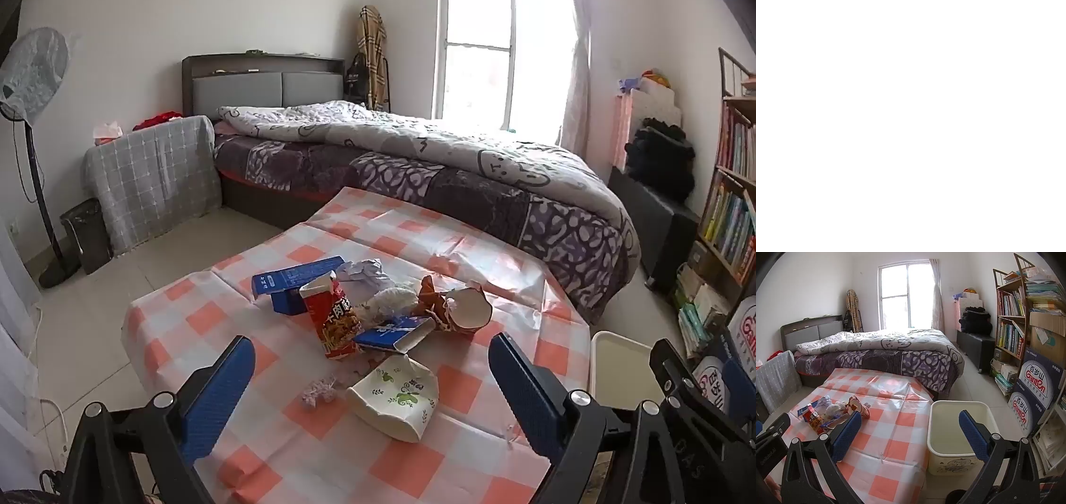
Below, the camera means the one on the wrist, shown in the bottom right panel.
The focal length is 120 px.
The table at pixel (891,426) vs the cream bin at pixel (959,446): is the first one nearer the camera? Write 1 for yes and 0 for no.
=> 1
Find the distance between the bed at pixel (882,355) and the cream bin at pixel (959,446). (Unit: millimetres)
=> About 662 millimetres.
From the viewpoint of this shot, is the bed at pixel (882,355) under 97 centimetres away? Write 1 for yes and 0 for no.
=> 1
